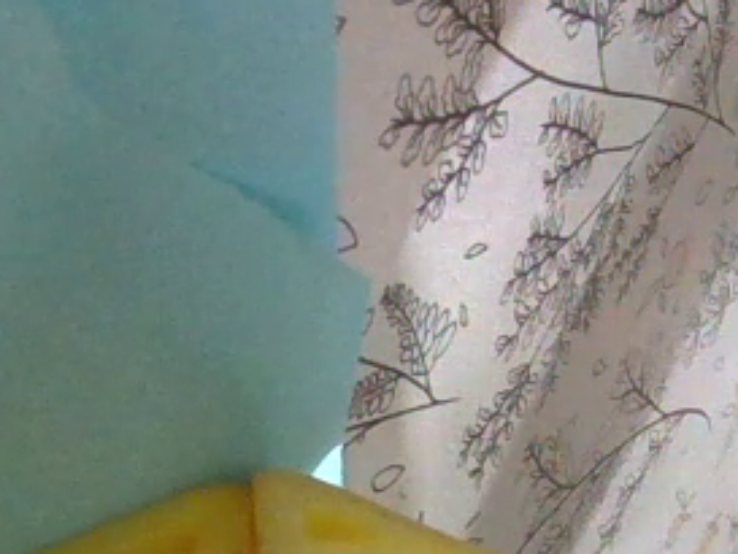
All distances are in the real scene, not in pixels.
Input: how far is it pixel (363,509) to pixel (436,271)
Output: The 3D distance between pixel (363,509) and pixel (436,271) comes to 1.5 inches.
Input: Taking depth into account, what's the distance between pixel (66,331) and pixel (601,260)?
Output: From pixel (66,331) to pixel (601,260) it is 4.0 inches.
Input: farther from camera: pixel (66,331) or pixel (390,358)?
Output: From the camera's viewpoint, the farther of pixel (66,331) and pixel (390,358) is pixel (390,358).
Input: How far into the scene is pixel (704,406), counting from the camera?
Output: Pixel (704,406) has a depth from the camera of 9.5 inches.
Input: How far away from the viewer does pixel (601,260) sit?
Output: The picture puts pixel (601,260) at a depth of 6.2 inches.
Input: What is the range offset of pixel (550,387) behind pixel (436,271)?
Output: The distance from the camera to pixel (550,387) minus the distance to pixel (436,271) comes out to 1.6 inches.
Input: Estimate how far from the lens pixel (363,509) is.
Output: Judging by eye, pixel (363,509) is 3.4 inches from the camera.
Input: Calculate the distance from pixel (390,358) to pixel (550,387).
Output: Taking depth into account, pixel (390,358) and pixel (550,387) are 2.0 inches apart.
